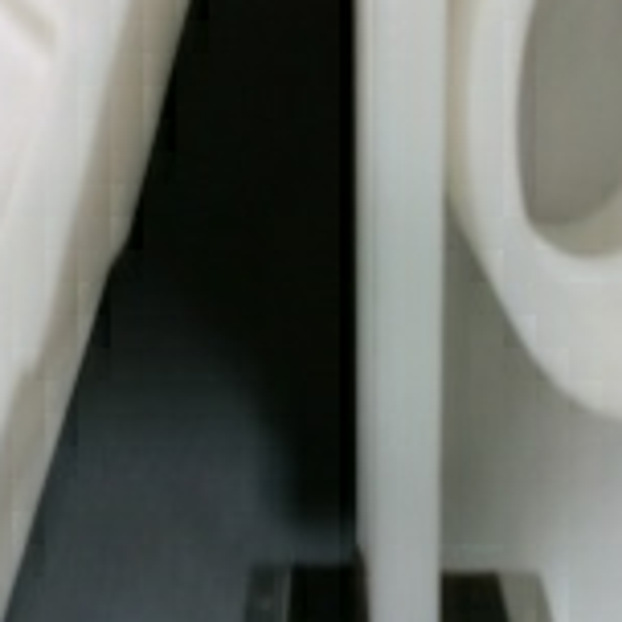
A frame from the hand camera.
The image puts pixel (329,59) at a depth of 9.8 centimeters.
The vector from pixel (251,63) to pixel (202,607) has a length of 5.2 centimeters.
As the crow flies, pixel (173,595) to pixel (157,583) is 0.3 centimeters.
